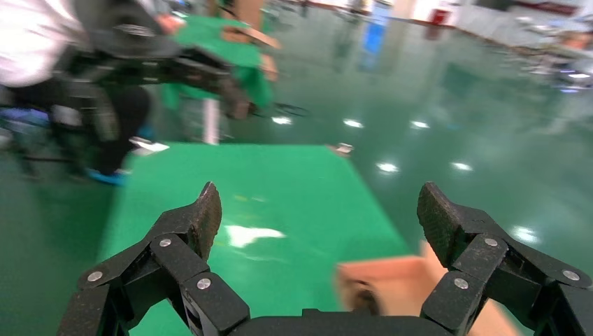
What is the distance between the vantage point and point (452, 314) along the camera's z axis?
0.232 ft

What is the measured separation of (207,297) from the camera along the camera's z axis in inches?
3.01

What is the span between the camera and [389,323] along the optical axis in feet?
0.225

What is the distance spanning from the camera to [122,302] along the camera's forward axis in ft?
0.287

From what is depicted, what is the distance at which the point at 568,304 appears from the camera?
77mm

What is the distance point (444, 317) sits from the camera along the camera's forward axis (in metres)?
0.070

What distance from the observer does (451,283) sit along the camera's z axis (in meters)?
0.079
